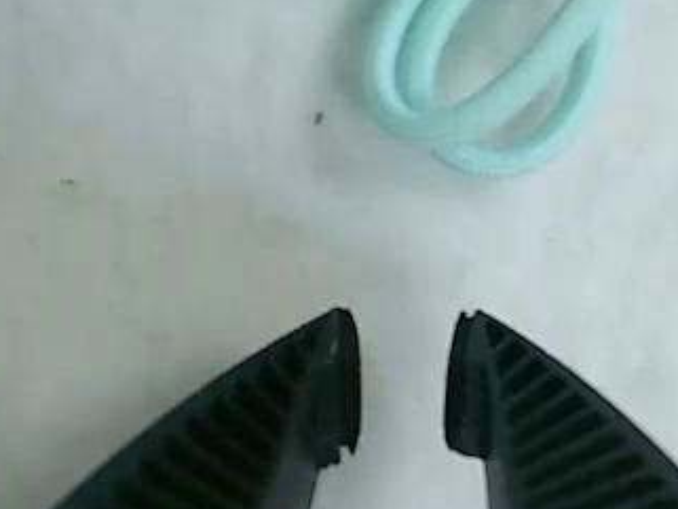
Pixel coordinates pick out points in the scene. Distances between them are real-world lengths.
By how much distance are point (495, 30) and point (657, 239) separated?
4.6 cm

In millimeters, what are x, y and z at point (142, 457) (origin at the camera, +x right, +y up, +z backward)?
(-22, -23, -111)

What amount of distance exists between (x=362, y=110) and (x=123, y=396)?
0.059 m

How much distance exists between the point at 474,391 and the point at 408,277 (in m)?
0.039

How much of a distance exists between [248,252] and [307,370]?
34 mm

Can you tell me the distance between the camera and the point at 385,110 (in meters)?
0.154

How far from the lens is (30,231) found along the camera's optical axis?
154mm

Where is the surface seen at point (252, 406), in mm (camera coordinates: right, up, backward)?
(-11, -19, -120)

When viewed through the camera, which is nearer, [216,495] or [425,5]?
[216,495]

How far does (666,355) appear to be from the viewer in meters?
0.159

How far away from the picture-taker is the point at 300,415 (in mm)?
119

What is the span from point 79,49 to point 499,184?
72mm

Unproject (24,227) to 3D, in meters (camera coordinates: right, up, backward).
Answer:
(-0.048, 0.004, -0.154)

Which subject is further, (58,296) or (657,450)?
(58,296)

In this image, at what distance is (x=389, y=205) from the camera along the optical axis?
15.7 centimetres

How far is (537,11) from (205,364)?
0.083m

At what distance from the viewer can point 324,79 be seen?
15.7cm

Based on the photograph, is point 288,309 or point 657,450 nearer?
point 657,450

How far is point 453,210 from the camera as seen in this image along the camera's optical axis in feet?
0.520

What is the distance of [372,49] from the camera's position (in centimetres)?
15.5

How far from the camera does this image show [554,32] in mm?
148
